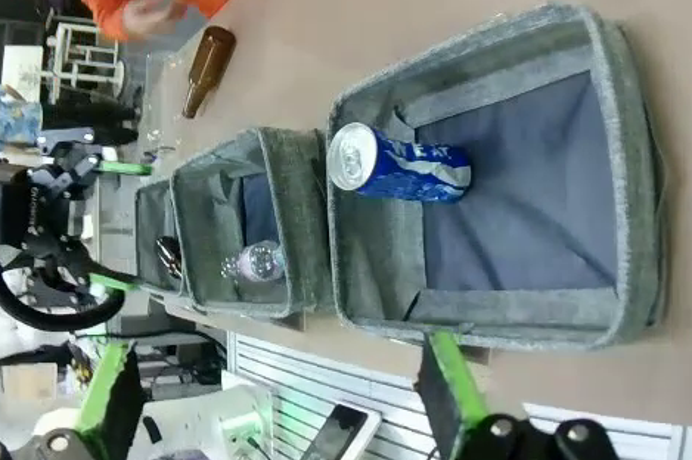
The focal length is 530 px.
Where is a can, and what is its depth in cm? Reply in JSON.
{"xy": [396, 162], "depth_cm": 39.3}
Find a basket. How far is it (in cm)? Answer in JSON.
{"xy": [633, 201], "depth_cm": 26.0}
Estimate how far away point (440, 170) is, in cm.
42.1
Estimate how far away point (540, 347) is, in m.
0.300
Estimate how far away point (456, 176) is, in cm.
43.4
